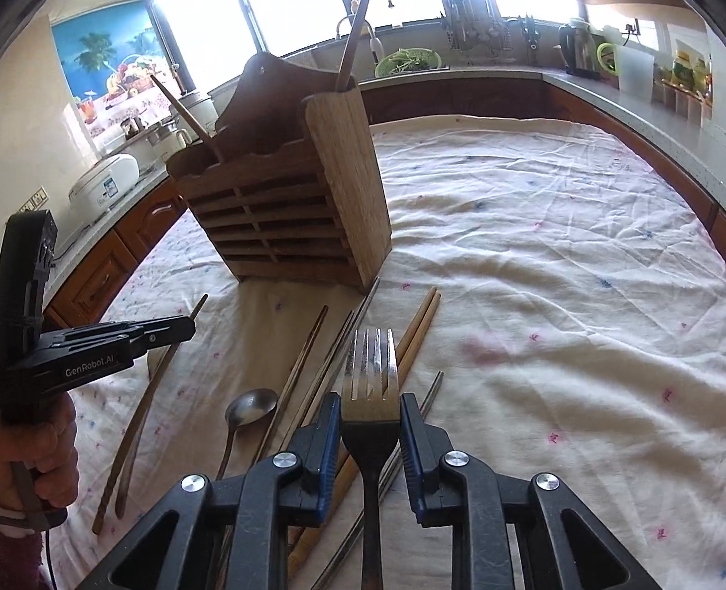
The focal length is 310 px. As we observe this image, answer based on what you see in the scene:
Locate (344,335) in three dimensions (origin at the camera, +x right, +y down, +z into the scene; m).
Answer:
(-0.012, 0.026, 0.198)

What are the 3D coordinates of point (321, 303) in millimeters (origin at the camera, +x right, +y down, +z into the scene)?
(-31, 6, 225)

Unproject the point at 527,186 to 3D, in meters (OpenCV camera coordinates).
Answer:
(0.168, -0.116, 0.272)

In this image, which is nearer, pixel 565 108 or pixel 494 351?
pixel 494 351

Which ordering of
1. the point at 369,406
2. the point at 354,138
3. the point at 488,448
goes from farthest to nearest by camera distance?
the point at 354,138 > the point at 488,448 > the point at 369,406

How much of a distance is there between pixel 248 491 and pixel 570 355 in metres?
0.167

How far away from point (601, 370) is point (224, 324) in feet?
0.897

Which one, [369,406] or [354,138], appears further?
[354,138]

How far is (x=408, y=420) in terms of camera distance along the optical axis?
96 millimetres

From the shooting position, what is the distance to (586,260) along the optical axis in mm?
185

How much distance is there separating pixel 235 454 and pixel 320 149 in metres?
0.181

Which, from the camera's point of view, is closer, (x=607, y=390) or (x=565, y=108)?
(x=607, y=390)

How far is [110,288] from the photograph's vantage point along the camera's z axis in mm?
797

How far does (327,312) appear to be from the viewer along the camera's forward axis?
0.217 meters

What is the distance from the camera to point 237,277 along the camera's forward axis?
0.276 m

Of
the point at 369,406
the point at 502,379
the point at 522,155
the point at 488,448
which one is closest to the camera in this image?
the point at 369,406

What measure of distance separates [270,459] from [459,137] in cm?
45.3

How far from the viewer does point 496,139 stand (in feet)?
1.216

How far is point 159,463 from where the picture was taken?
158 mm

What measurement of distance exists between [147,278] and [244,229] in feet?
0.882

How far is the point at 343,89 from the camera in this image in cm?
16.6

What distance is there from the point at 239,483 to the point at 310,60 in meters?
1.896

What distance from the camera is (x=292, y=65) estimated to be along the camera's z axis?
169mm
